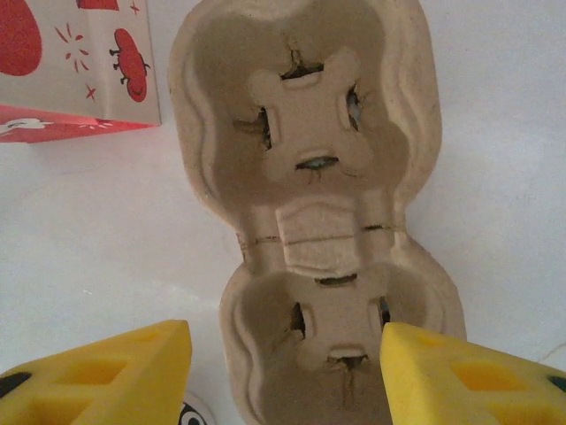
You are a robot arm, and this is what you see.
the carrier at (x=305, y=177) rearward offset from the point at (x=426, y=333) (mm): 92
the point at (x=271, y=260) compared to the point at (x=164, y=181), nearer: point at (x=271, y=260)
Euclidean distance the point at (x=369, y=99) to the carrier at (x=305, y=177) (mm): 47
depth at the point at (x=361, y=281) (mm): 184
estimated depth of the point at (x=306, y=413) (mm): 173
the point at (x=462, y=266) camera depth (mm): 200
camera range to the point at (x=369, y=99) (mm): 155
